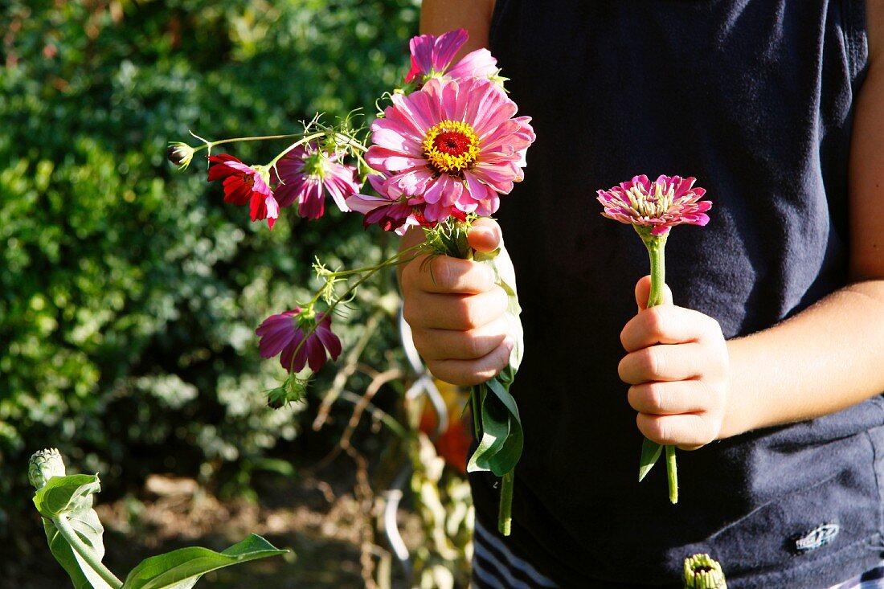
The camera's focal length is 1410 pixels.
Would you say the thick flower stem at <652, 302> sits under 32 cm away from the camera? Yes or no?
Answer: No.
